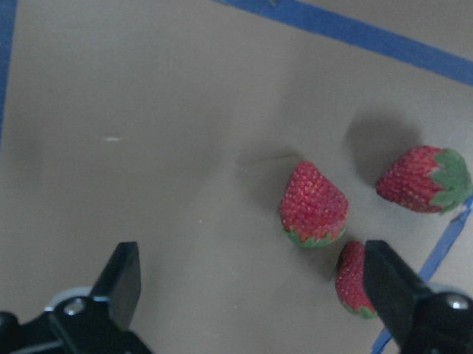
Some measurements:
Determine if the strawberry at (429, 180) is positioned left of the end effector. No.
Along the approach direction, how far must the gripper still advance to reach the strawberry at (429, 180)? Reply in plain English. The approach-axis offset between the TCP and the strawberry at (429, 180) is 10 mm.
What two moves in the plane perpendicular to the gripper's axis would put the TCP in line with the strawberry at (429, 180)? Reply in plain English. The alignment correction needed for the strawberry at (429, 180) in the gripper frame is 77 mm right and 29 mm up.
